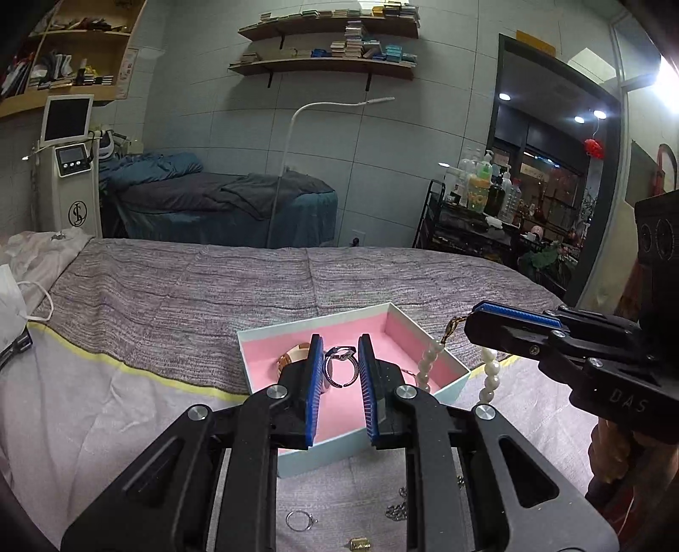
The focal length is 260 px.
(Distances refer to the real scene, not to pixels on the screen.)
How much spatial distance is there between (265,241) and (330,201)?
0.413 metres

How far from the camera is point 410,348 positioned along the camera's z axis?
307 millimetres

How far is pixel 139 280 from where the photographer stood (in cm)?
35.7

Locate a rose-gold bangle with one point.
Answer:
(293, 357)

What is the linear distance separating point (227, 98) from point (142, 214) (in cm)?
108.6

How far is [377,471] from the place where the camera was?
17.3 centimetres

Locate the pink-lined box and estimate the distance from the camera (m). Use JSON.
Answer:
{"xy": [425, 336], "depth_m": 0.280}

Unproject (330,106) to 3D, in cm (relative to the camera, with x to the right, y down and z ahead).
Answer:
(-5.0, -100.9, 133.9)

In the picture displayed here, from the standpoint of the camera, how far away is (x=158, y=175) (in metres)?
1.255

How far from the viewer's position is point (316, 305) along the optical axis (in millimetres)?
394

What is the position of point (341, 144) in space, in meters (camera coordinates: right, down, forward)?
(0.019, -0.767, 1.412)

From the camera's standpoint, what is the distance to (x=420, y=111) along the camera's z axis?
1.203m

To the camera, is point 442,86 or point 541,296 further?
point 442,86

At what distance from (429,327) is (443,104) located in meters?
1.358

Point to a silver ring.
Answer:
[338,366]

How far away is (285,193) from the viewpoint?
3.185ft

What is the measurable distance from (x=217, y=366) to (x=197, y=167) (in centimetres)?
190.0

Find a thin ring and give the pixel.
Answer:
(299, 520)

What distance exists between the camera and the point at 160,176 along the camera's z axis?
4.173 ft

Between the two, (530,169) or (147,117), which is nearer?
(147,117)

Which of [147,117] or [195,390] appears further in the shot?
[147,117]

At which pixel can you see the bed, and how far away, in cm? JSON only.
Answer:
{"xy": [170, 289], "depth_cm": 36.4}
